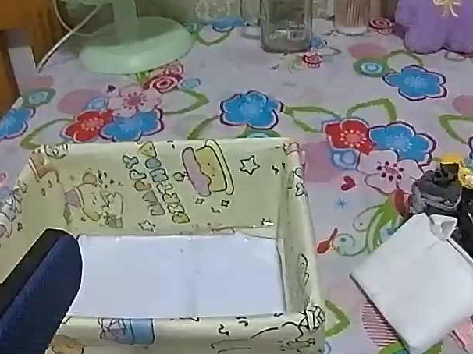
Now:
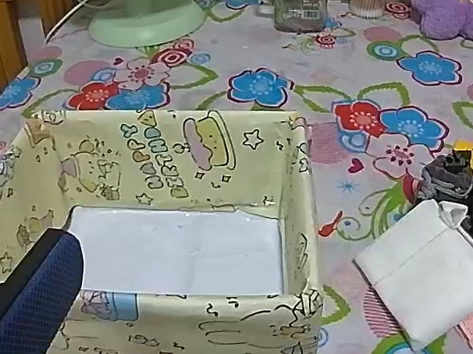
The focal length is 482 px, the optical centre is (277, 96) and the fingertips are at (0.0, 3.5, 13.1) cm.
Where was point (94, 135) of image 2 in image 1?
[96, 167]
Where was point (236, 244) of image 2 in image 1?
[236, 264]
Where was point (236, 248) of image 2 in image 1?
[237, 268]
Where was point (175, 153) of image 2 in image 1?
[175, 182]
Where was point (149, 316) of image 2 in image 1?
[164, 338]
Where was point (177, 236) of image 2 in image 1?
[179, 259]
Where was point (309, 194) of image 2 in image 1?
[307, 216]
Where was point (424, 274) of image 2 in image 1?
[418, 285]
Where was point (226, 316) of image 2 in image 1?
[237, 335]
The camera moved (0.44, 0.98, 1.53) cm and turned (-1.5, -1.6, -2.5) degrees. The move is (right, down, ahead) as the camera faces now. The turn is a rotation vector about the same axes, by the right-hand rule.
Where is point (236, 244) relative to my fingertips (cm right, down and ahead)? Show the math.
Match in image 1: (236, 264)
Lens distortion: small
Without the rotation = (236, 264) rotated by (1.5, 1.6, 2.5) degrees = (243, 248)
Disparity in x = 243 − 236 = 7 px, too small to triangulate
Depth by eye ≈ 33.6 cm
Right of the camera ≈ -3.0 cm
Down from the camera ≈ 10.7 cm
Offset = (right, down, depth) − fingertips = (-3.0, 10.7, 33.6) − (0.0, 3.5, 13.1) = (-3.0, 7.2, 20.5) cm
Between the fingers? no
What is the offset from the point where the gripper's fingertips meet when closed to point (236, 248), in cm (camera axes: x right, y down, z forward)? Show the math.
Match in image 1: (237, 268)
Lens distortion: small
Without the rotation = (237, 268) rotated by (1.5, 1.6, 2.5) degrees = (244, 252)
Disparity in x = 244 − 236 = 8 px, too small to triangulate
Depth by eye ≈ 33.4 cm
Right of the camera ≈ -2.9 cm
Down from the camera ≈ 10.9 cm
Offset = (right, down, depth) − fingertips = (-2.9, 10.9, 33.4) − (0.0, 3.5, 13.1) = (-2.9, 7.4, 20.3) cm
Between the fingers? no
